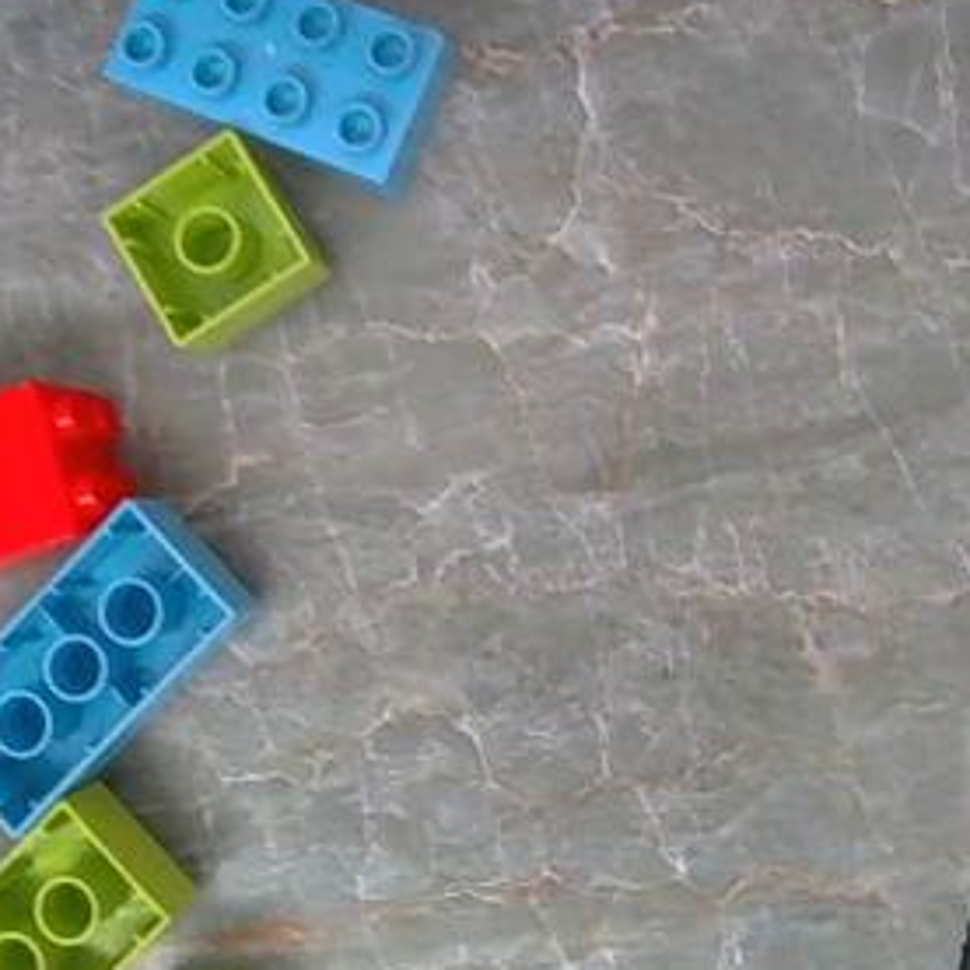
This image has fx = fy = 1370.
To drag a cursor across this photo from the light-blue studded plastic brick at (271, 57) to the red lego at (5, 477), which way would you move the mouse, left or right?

Left.

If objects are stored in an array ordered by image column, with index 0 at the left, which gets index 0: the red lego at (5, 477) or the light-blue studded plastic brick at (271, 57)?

The red lego.

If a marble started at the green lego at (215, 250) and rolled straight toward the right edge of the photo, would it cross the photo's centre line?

Yes.

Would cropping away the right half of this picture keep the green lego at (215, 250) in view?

Yes.

